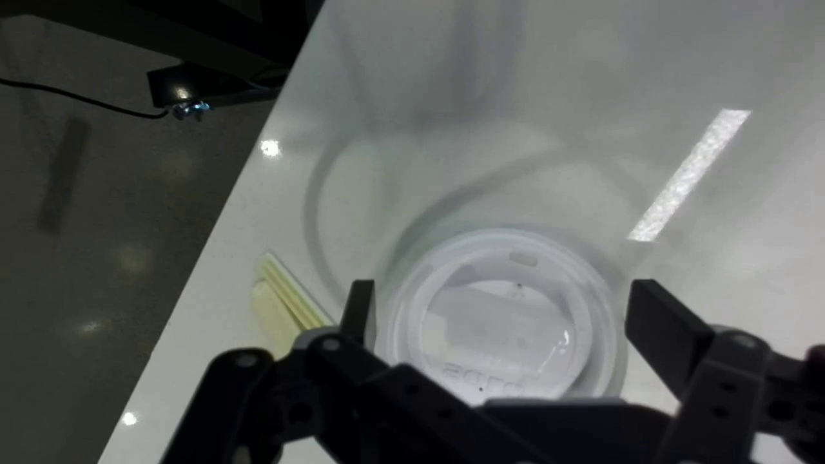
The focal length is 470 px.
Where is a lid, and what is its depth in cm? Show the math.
Pixel: (499, 308)
Endpoints: (388, 322), (609, 307)
Size in pixels = sqrt((609 - 388)**2 + (322 - 307)**2) = 222 px
True size ~ 8.9 cm
Depth = focal length * true size / size in pixels = 470 * 8.9 / 222 = 18.8 cm
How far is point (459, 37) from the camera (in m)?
0.18
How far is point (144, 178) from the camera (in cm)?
121.0
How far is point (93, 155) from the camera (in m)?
1.22
